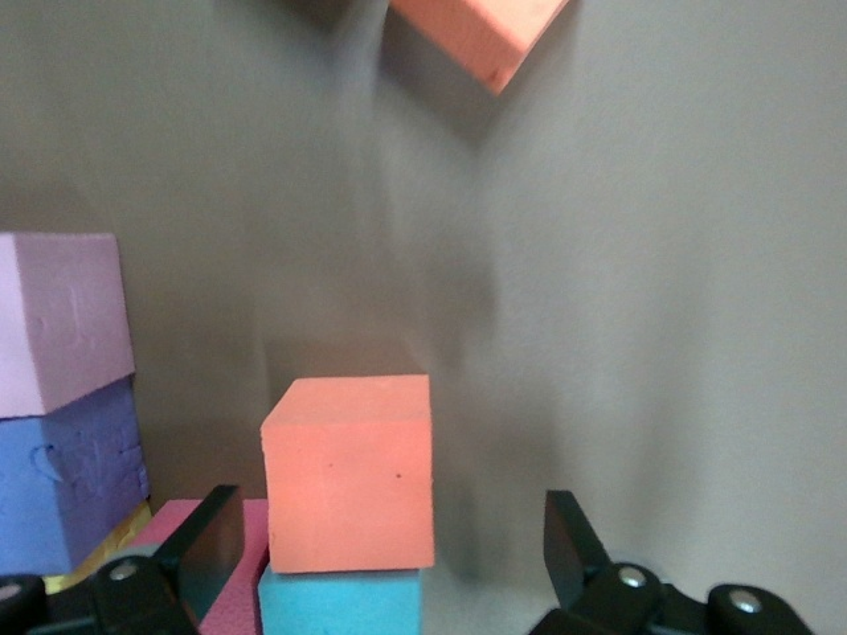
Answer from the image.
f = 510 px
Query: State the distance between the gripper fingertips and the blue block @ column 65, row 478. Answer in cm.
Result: 12.8 cm
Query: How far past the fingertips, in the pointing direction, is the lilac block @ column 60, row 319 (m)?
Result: 0.029 m
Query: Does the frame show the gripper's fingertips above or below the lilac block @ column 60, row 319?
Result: below
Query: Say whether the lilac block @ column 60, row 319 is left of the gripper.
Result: yes
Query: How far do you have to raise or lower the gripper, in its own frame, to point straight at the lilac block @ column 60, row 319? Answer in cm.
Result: up by 6.1 cm
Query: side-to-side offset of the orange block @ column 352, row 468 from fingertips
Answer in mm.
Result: left by 16 mm
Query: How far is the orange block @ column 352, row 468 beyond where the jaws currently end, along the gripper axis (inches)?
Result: 0.7 in
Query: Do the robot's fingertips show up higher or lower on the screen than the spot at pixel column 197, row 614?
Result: higher
